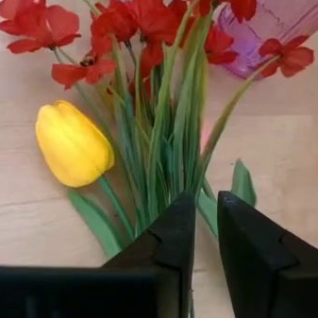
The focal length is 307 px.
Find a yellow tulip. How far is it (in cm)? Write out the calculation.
Position in the image: (74, 145)
Edge pixels: (38, 110), (99, 176)
Size in the image = √((99 - 38)² + (176 - 110)²) = 90 px
Actual size ≈ 4.4 cm
Depth = focal length · actual size / size in the image = 307 · 4.4 / 90 = 15.0 cm
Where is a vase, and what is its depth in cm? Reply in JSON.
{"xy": [287, 8], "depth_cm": 19.0}
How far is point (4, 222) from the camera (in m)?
0.151
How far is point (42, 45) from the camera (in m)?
0.157
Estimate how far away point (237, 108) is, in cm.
23.1
